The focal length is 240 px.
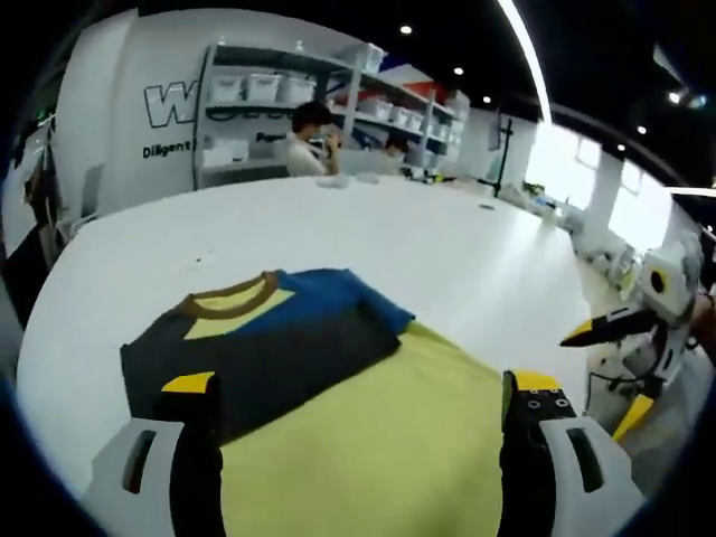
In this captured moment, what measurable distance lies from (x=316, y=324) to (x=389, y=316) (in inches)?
3.53

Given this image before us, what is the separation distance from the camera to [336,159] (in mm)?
1226

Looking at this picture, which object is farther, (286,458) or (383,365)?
(383,365)

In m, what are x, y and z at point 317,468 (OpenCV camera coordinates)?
(-0.035, 0.152, 0.131)

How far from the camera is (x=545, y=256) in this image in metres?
0.634

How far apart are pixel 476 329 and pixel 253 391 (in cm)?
28.5

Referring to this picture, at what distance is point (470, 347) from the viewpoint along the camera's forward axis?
0.268 metres

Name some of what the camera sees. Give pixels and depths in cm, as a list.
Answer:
- garment [280, 336]: 23.9 cm

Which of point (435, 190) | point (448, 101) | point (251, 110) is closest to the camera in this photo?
point (435, 190)

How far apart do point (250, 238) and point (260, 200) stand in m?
0.285

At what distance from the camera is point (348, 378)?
21.2cm

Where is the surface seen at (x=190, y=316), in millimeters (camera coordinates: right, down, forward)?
(-212, 59, 233)

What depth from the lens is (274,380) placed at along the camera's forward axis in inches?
7.52

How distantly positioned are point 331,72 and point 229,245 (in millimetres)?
2718

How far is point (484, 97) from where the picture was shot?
4.133 meters

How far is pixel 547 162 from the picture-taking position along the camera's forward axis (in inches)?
150.77

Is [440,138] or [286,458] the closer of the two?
[286,458]

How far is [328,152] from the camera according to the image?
136.7 cm
